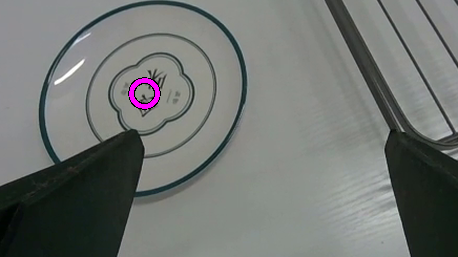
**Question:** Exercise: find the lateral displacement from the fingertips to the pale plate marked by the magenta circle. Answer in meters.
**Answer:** left 0.112 meters

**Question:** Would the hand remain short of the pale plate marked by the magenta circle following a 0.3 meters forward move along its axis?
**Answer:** no

